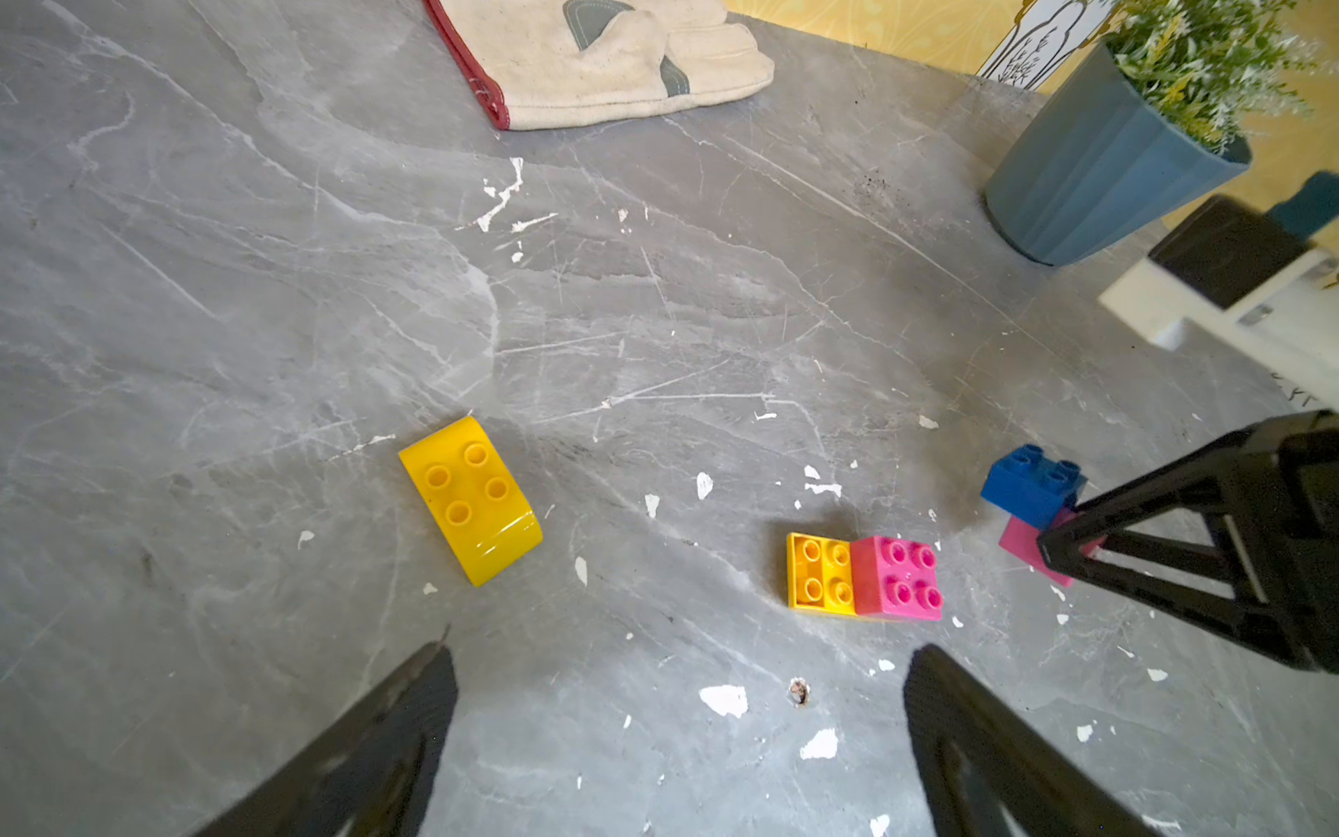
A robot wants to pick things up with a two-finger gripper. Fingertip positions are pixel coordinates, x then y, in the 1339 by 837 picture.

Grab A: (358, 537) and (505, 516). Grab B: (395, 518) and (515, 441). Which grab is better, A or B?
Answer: B

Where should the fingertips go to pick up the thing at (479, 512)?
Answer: [[409, 540], [529, 467]]

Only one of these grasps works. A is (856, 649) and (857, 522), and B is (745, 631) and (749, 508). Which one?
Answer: A

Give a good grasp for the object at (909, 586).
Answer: [[843, 521], [851, 644]]

